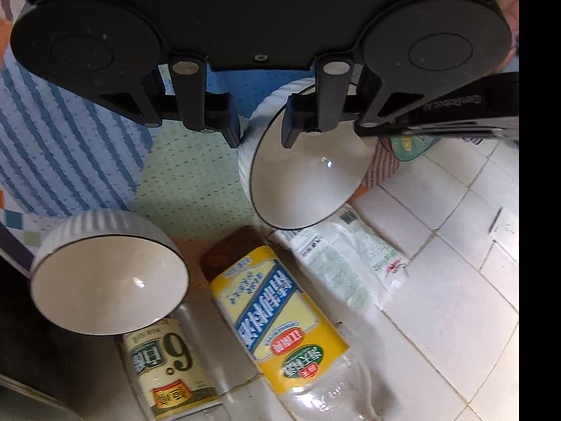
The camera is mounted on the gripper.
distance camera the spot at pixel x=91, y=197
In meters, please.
0.157 metres
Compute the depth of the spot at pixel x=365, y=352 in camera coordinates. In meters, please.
0.229 metres
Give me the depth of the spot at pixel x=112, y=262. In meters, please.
0.179 metres
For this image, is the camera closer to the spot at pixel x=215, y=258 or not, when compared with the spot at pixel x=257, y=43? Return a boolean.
False
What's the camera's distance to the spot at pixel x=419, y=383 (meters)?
0.188 metres
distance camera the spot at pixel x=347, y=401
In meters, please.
0.163 metres
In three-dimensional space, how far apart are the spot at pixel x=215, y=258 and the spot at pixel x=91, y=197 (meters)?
0.136 metres
